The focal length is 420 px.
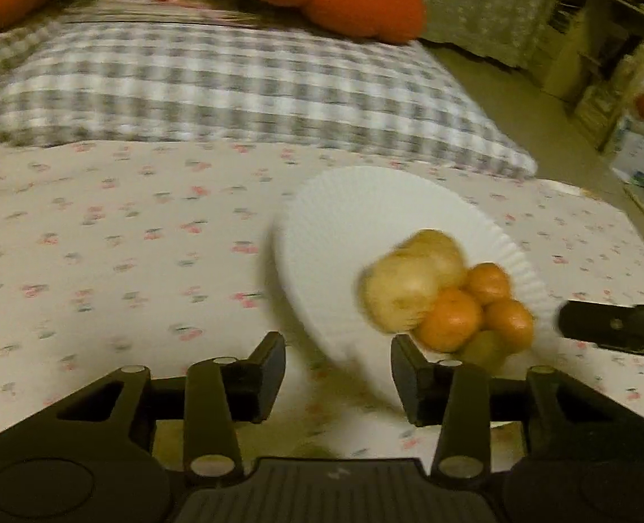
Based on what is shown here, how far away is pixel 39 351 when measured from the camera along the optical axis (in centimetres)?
20.7

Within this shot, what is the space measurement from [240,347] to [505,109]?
1.708 metres

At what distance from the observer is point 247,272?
282 millimetres

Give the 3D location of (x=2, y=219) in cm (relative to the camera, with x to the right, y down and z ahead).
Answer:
(-25.0, -3.0, 25.8)

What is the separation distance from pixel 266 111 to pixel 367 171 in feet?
0.397

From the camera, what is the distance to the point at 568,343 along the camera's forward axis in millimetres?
300

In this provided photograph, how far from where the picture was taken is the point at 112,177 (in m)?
0.308

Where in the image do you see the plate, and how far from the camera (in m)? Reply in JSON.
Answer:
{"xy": [345, 222], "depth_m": 0.288}

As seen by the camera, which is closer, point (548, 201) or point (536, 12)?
point (548, 201)

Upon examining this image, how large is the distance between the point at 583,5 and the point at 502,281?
2.249m

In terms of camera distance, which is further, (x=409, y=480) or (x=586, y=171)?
(x=586, y=171)

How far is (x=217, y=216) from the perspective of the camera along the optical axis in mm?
311

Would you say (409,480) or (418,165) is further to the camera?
(418,165)

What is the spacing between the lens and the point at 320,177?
283 mm

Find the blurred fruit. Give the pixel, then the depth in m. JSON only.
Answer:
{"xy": [444, 299], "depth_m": 0.248}

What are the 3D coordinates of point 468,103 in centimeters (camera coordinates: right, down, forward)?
(16.7, -18.2, 44.0)

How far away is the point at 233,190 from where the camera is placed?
1.094 ft

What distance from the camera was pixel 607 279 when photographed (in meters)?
0.366

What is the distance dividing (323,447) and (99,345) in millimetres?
141
